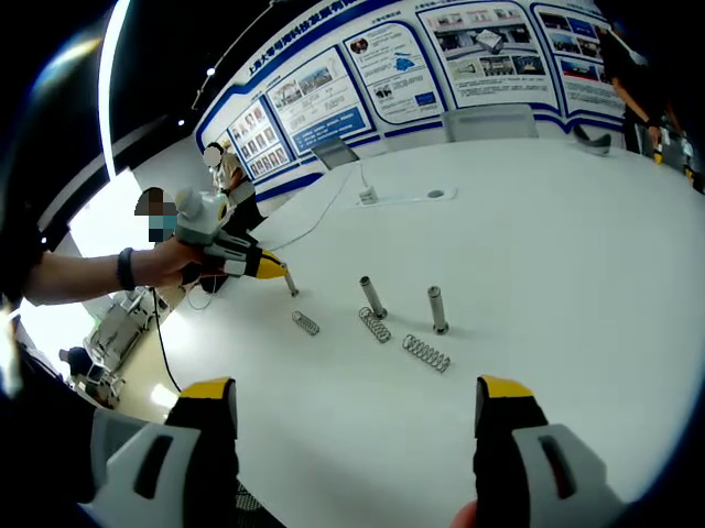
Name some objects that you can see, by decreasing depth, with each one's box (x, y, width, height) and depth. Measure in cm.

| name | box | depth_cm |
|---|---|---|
| blue white poster board | [228, 98, 65, 81] | 279.2 |
| blue white poster board | [267, 47, 106, 108] | 198.5 |
| grey chair | [312, 138, 47, 31] | 190.3 |
| grey chair | [442, 103, 97, 39] | 70.0 |
| white power adapter | [359, 186, 19, 19] | 53.7 |
| metal spring | [292, 310, 27, 26] | 29.2 |
| metal spring | [358, 307, 33, 36] | 25.4 |
| metal pin | [359, 276, 29, 43] | 24.6 |
| metal spring | [402, 334, 49, 39] | 21.7 |
| metal pin | [427, 286, 22, 48] | 21.6 |

